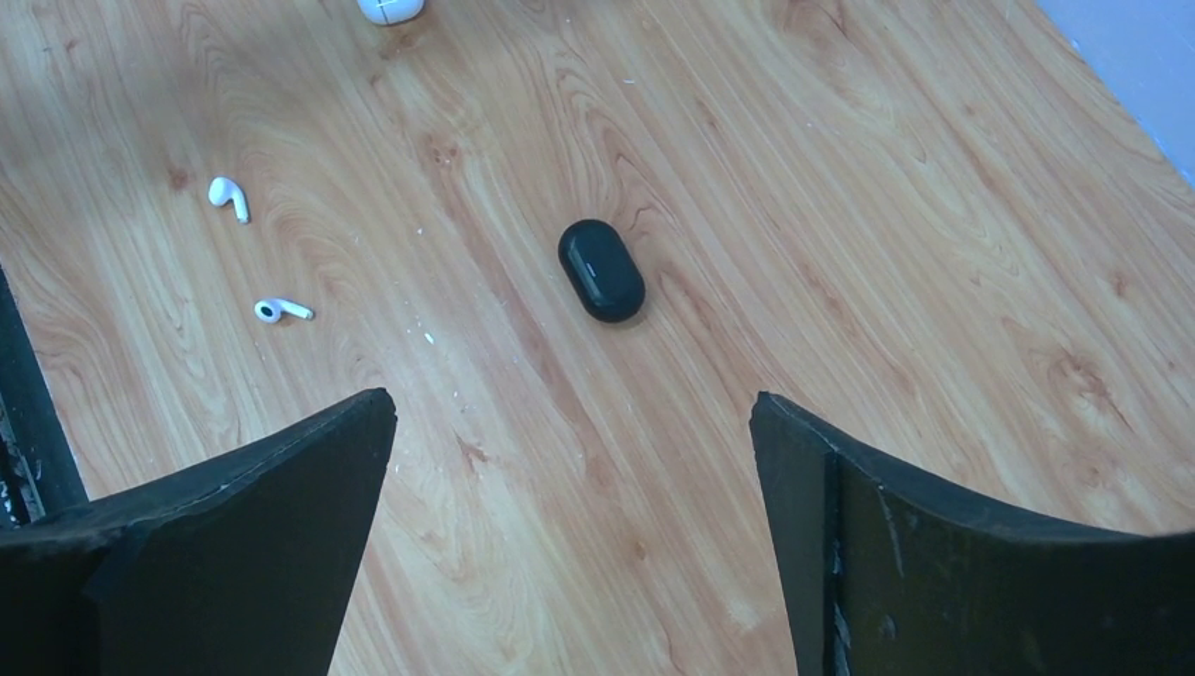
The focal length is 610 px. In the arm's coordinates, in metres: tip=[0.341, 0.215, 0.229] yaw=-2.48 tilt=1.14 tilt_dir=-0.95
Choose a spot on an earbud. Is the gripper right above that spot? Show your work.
Earbud: at (226, 190)
Going straight down, the gripper lands at: (561, 458)
Gap right in the image: about -0.212 m
Gap up in the image: about 0.165 m
Image right, in the arm's axes = (cos(yaw), sin(yaw)) = (cos(-2.48), sin(-2.48)) = (-0.789, -0.614)
Image up, in the arm's axes = (-sin(yaw), cos(yaw)) = (0.614, -0.789)
Move = gap right * image right + gap up * image up = -0.212 * (-0.789, -0.614) + 0.165 * (0.614, -0.789) = (0.269, 0.000) m
Target = tip + move = (0.341, 0.215) + (0.269, 0.000) = (0.610, 0.215) m
Distance to move = sqrt(0.269^2 + 0.000^2) = 0.269 m
Lined up (within 0.02 m)? 0.269 >= 0.02, so no
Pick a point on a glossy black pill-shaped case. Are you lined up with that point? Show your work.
Glossy black pill-shaped case: at (595, 254)
Going straight down, the gripper lands at: (561, 458)
Gap right in the image: about 0.019 m
Gap up in the image: about 0.117 m
Image right, in the arm's axes = (cos(yaw), sin(yaw)) = (cos(-2.48), sin(-2.48)) = (-0.789, -0.614)
Image up, in the arm's axes = (-sin(yaw), cos(yaw)) = (0.614, -0.789)
Move = gap right * image right + gap up * image up = 0.019 * (-0.789, -0.614) + 0.117 * (0.614, -0.789) = (0.057, -0.104) m
Target = tip + move = (0.341, 0.215) + (0.057, -0.104) = (0.398, 0.111) m
Distance to move = sqrt(0.057^2 + (-0.104)^2) = 0.119 m
Lined up (within 0.02 m)? 0.119 >= 0.02, so no
